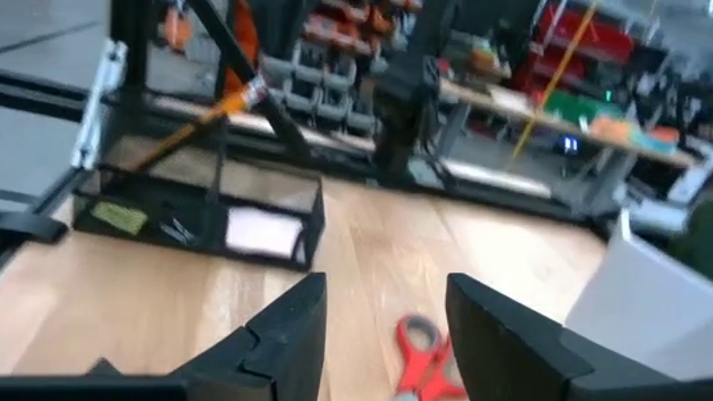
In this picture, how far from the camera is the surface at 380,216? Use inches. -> 21.4 inches
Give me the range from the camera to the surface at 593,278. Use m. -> 0.354 meters
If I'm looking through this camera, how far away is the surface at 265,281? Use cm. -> 36.7 centimeters
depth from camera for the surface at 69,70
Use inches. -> 107.5 inches
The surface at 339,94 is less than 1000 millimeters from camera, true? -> No
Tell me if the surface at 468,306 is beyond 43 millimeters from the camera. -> Yes
